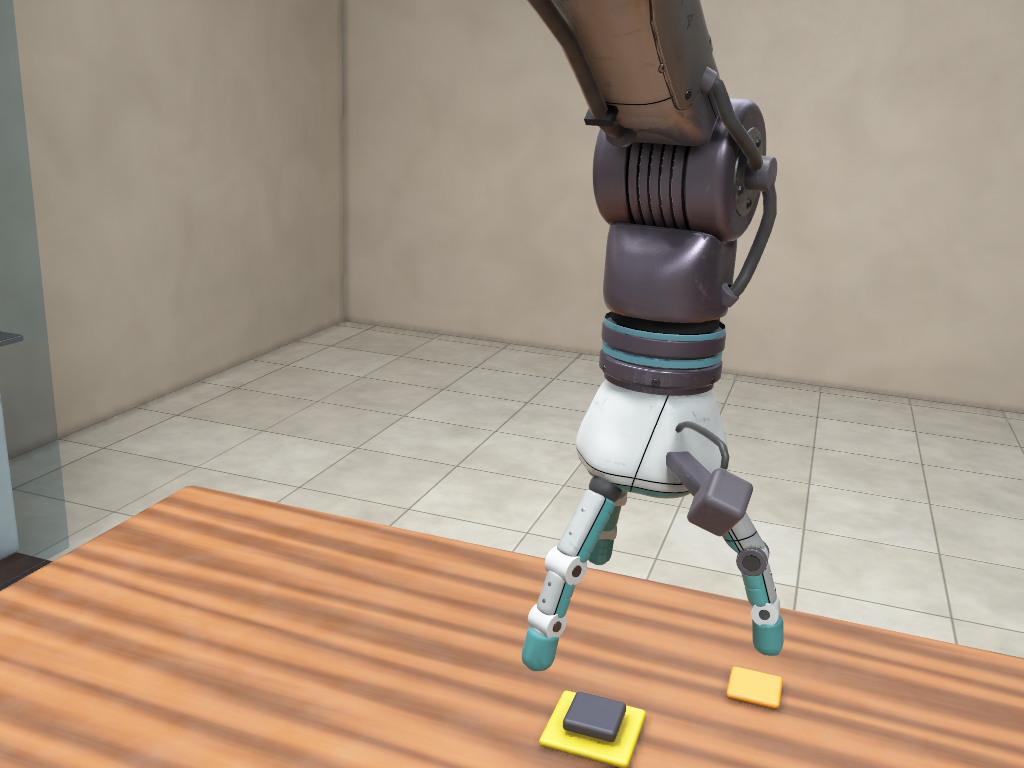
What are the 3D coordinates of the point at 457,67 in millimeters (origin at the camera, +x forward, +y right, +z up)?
(4693, -274, 1591)

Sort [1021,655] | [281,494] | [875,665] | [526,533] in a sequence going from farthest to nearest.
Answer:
[281,494] → [526,533] → [1021,655] → [875,665]

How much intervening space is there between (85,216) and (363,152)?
188.9cm

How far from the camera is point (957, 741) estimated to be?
84.8 cm

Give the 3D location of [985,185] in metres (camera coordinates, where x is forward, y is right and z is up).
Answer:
(4.053, 2.056, 0.862)

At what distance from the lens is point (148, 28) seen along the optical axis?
353.5cm

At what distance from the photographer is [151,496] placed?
9.778 feet

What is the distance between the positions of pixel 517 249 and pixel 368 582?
3.891 m

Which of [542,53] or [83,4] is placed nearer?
[83,4]

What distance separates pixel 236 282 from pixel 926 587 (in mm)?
3121

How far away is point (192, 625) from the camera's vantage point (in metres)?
0.969

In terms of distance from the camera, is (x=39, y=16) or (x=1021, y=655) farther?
(x=39, y=16)

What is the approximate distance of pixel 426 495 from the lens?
3.088 m

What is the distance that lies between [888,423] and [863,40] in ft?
5.472

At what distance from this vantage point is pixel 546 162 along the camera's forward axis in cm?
467.1

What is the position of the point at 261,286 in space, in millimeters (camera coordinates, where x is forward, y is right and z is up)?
(4482, -1203, 468)

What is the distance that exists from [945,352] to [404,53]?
9.875ft

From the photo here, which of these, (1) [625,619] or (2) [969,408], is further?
(2) [969,408]

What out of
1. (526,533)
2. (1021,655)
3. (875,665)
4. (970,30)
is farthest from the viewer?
(970,30)

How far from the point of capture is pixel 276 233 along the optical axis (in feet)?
14.890

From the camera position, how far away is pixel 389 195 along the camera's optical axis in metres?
5.004

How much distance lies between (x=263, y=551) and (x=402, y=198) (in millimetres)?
4045

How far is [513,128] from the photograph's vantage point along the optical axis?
4.681 m
